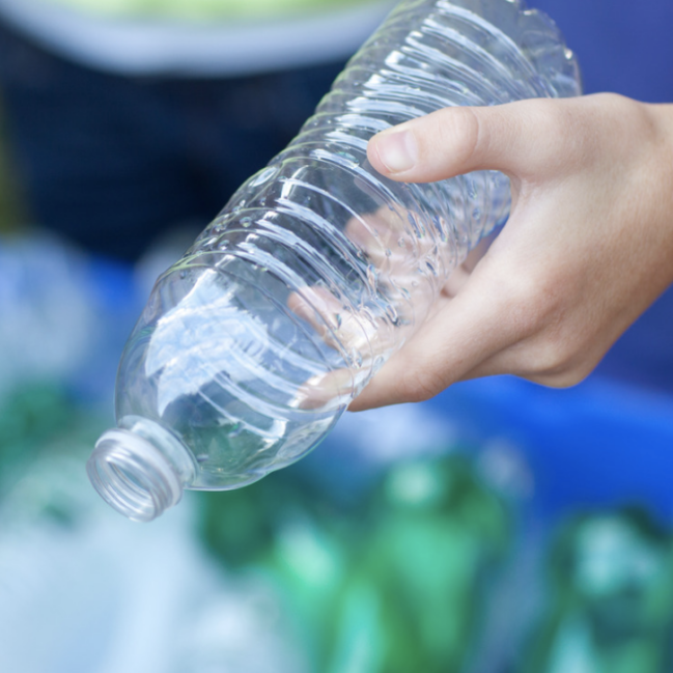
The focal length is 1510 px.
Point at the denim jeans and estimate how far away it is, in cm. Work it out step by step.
Location: (135, 139)
Edges: (3, 129), (288, 142)
Size in the image = sqrt((288 - 3)**2 + (142 - 129)**2) = 285 px
Actual size ~ 17.0 cm
Depth = focal length * actual size / size in the image = 1510 * 17.0 / 285 = 90.1 cm
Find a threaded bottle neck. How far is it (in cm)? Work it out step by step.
Location: (140, 469)
Edges: (96, 443), (180, 492)
Size in the image = sqrt((180 - 96)**2 + (492 - 443)**2) = 97 px
Actual size ~ 2.7 cm
Depth = focal length * actual size / size in the image = 1510 * 2.7 / 97 = 42.0 cm
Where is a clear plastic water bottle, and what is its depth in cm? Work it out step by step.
Location: (317, 258)
Edges: (123, 511), (520, 2)
Size in the image = sqrt((520 - 123)**2 + (511 - 2)**2) = 646 px
Actual size ~ 19.1 cm
Depth = focal length * actual size / size in the image = 1510 * 19.1 / 646 = 44.6 cm
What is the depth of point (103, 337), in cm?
84.6
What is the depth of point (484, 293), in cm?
41.7
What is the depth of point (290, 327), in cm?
44.4
